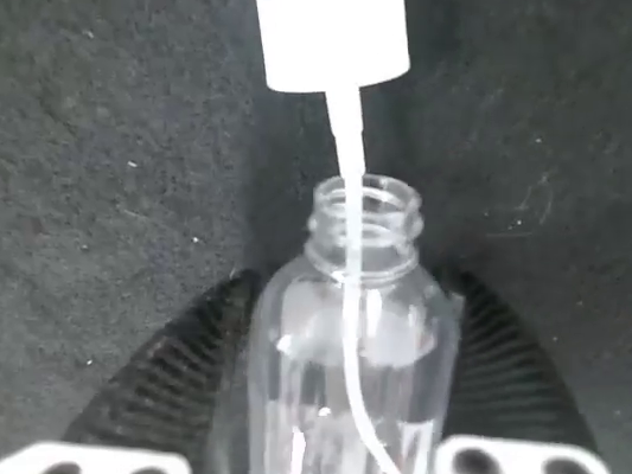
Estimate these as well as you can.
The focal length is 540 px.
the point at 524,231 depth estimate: 4.6in
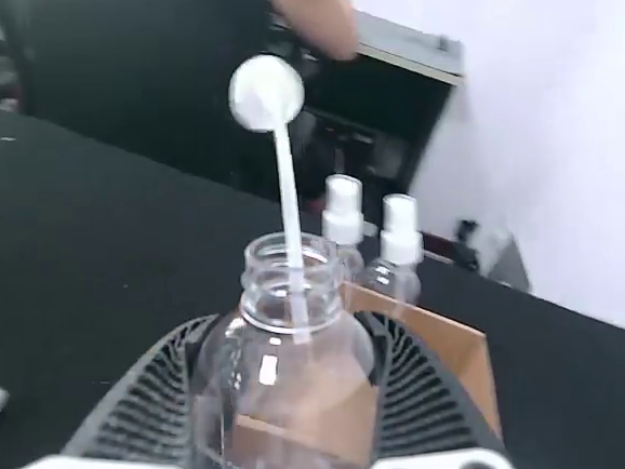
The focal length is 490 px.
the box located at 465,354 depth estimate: 15.2in
